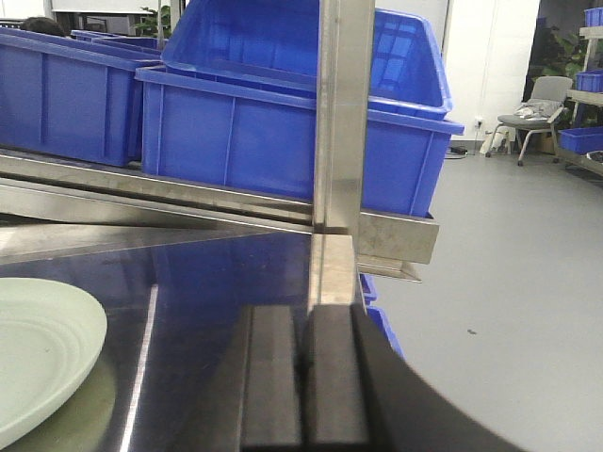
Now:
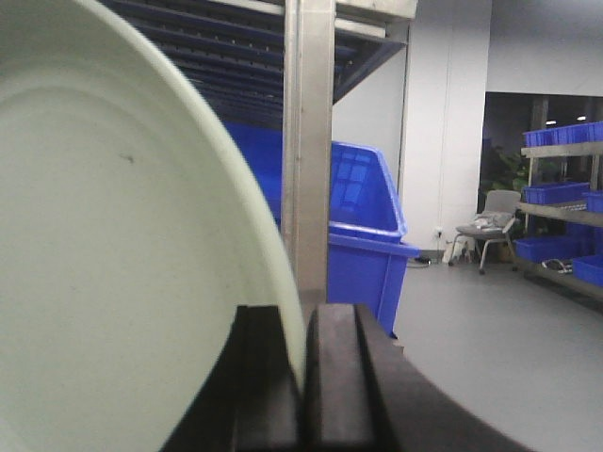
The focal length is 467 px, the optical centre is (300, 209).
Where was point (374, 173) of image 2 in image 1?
[419, 45]
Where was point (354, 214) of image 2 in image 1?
[394, 93]
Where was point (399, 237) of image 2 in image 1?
[443, 114]
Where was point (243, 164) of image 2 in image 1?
moved
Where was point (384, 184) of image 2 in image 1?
[430, 56]
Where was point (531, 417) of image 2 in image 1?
[556, 302]
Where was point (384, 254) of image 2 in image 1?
[426, 132]
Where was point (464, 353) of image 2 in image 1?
[494, 242]
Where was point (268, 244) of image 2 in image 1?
moved
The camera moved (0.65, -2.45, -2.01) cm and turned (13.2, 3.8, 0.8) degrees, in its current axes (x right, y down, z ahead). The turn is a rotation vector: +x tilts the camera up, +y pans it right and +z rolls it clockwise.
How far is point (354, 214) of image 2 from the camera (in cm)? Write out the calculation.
Match in image 1: (394, 93)
Lens distortion: small
Corrected for the turn = (394, 93) rotated by (-13.2, -3.8, -0.8) degrees = (359, 203)
Parallax in y = 203 - 214 = -11 px
Pixels from centre = 203 - 209 = -6 px
Depth = (focal length × move down - pixels from centre × move ahead) / parallax = (467 × (-2.45) - (-6) × (-2.01)) / (-11) = (-1144.15 - 12.06) / (-11) = -1156.21 / (-11) = 105.1 cm
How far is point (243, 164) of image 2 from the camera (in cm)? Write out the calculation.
Match in image 1: it moved, so can't triangulate
Depth ≈ 10.7 cm
